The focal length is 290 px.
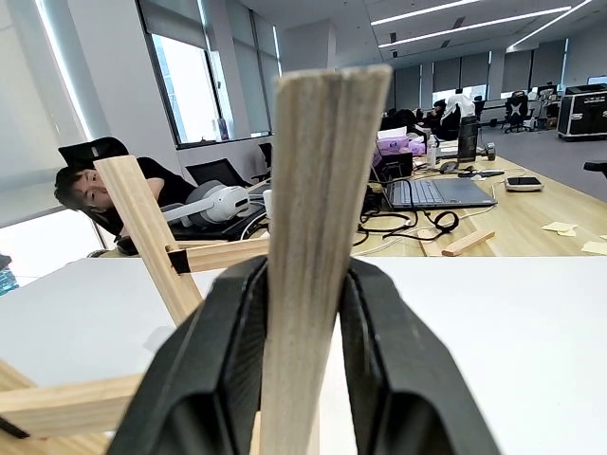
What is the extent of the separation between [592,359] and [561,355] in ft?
0.077

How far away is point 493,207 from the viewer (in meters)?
0.685

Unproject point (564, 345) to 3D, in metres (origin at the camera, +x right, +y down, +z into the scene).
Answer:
(0.255, 0.099, 0.278)

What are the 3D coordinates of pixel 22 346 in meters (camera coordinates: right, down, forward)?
(-0.389, 0.142, 0.392)

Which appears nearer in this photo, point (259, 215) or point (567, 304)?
point (567, 304)

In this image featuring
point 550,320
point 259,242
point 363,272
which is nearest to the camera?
point 363,272

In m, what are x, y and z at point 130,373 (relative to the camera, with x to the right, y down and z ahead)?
(-0.192, 0.144, 0.321)

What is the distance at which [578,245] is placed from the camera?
1.521ft

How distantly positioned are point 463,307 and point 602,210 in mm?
494

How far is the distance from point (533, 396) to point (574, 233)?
419 millimetres

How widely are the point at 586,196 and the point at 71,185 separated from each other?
135.5cm

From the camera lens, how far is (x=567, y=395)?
230 millimetres

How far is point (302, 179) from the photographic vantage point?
75mm

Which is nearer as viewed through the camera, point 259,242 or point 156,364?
point 156,364

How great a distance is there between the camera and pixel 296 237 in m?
0.079

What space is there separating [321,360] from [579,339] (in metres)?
0.331

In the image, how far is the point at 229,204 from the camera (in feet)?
2.485

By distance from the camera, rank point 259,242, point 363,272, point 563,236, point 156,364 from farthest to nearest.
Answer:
point 563,236 → point 259,242 → point 363,272 → point 156,364

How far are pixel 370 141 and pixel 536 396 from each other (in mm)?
282

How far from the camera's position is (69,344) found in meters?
0.386

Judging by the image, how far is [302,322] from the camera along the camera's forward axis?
0.089m

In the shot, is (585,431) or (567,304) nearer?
(585,431)

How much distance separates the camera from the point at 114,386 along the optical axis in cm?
12.6
